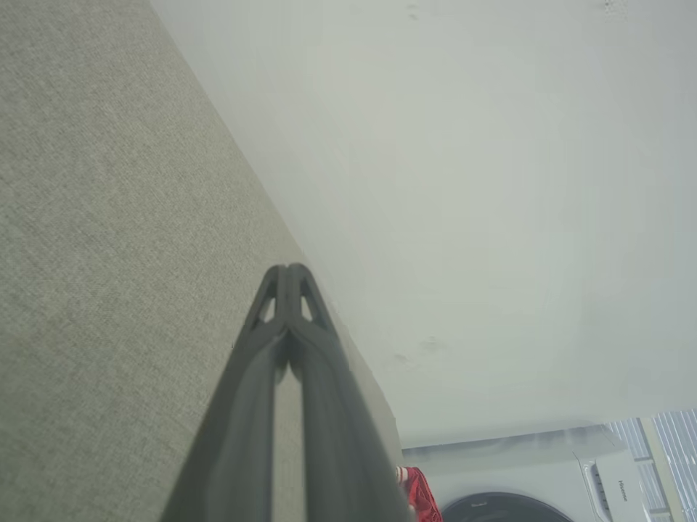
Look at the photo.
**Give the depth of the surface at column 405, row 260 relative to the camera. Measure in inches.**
about 30.3 inches

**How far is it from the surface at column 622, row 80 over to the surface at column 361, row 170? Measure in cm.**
about 41.6 centimeters

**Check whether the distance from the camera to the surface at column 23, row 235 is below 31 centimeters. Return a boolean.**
true

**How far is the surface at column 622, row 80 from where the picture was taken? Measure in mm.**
about 568 millimeters

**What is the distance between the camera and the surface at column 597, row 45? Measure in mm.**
about 535 millimeters

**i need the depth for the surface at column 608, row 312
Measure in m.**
about 0.882 meters

